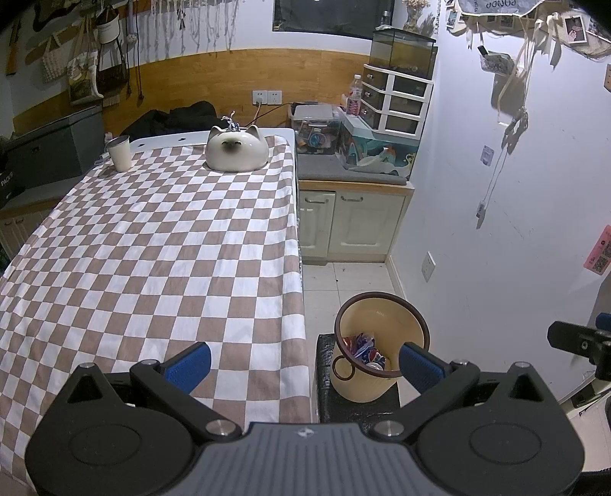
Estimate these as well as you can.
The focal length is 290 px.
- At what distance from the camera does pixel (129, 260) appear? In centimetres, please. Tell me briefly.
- Its depth is about 45 centimeters.
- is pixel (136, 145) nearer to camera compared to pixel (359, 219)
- Yes.
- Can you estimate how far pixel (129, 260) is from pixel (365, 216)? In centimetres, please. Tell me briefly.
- roughly 112 centimeters
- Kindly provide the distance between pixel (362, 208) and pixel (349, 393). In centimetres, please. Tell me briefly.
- Looks like 87 centimeters.
